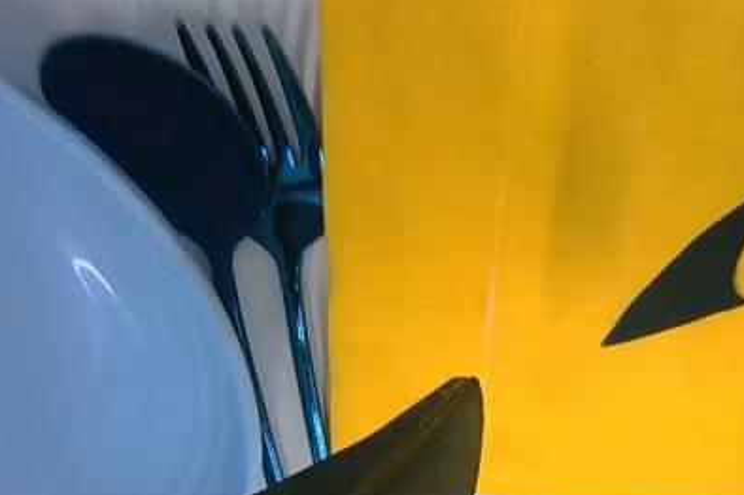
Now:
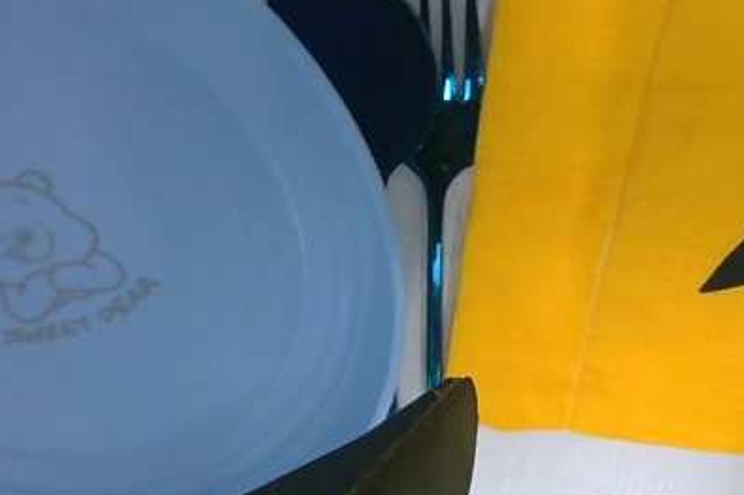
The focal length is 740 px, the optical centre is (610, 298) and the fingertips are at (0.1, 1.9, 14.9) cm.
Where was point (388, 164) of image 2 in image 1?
[224, 245]
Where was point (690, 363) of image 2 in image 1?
[603, 419]
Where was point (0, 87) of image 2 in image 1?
out of view
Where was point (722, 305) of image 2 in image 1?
[629, 357]
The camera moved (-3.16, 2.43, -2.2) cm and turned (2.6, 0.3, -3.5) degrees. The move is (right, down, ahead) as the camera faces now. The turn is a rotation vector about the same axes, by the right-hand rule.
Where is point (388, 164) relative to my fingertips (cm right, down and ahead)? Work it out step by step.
In image 1: (224, 245)
Lens distortion: small
With the camera's turn undone = (224, 245) rotated by (-2.6, -0.3, 3.5) degrees = (223, 255)
Parallax in x = 223 - 388 = -165 px
Pixels from centre = 223 - 610 = -387 px
Depth = (focal length * move right - pixels from centre * move ahead) / parallax = (740 * (-3.16) - (-387) * (-2.2)) / (-165) = (-2338.4 - 851.4) / (-165) = -3189.8 / (-165) = 19.3 cm
Right of the camera = (x - centre x) * depth / focal length = (388 - 610) * 19.3 / 740 = -5.8 cm
Down from the camera = (y - centre y) * depth / focal length = (164 - 298) * 19.3 / 740 = -3.5 cm
From the fingertips = (right, down, depth) - fingertips = (-5.8, -3.5, 19.3) - (0.1, 1.9, 14.9) = (-5.9, -5.4, 4.4) cm
If I closed now, would that point be between the fingertips? no
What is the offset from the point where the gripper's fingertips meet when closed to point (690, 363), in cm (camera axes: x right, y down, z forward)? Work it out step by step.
In image 1: (603, 419)
Lens distortion: small
With the camera's turn undone = (603, 419) rotated by (-2.6, -0.3, 3.5) degrees = (591, 453)
Parallax in x = 591 - 690 = -99 px
Pixels from centre = 591 - 610 = -19 px
Depth = (focal length * move right - pixels from centre * move ahead) / parallax = (740 * (-3.16) - (-19) * (-2.2)) / (-99) = (-2338.4 - 41.8) / (-99) = -2380.2 / (-99) = 24.0 cm
Right of the camera = (x - centre x) * depth / focal length = (690 - 610) * 24.0 / 740 = 2.6 cm
Down from the camera = (y - centre y) * depth / focal length = (363 - 298) * 24.0 / 740 = 2.1 cm
From the fingertips = (right, down, depth) - fingertips = (2.6, 2.1, 24.0) - (0.1, 1.9, 14.9) = (2.5, 0.2, 9.1) cm
If I closed now, would that point be between the fingertips? no
